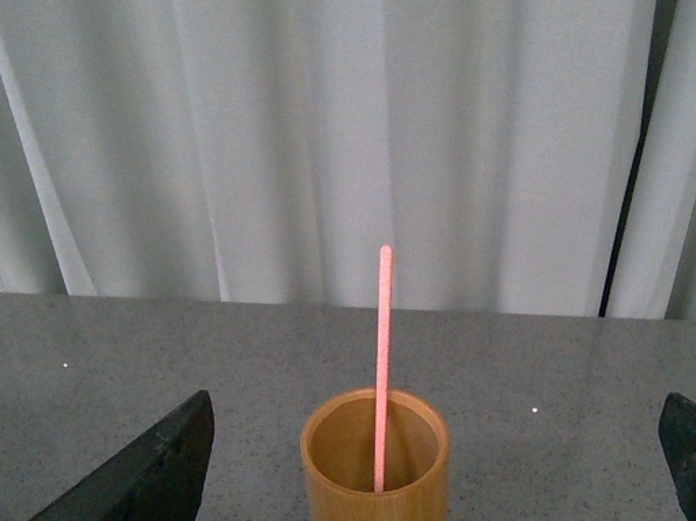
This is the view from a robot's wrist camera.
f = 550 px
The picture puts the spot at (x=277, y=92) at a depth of 22 inches.
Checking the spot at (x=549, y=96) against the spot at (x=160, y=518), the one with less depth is the spot at (x=160, y=518).
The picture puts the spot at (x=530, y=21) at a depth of 19 inches.
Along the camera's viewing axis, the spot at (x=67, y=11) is 22 inches out.
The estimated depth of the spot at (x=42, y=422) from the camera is 20 inches.
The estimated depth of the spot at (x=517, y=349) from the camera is 22 inches.
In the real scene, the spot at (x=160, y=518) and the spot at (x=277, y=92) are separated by 21 inches, point to point.
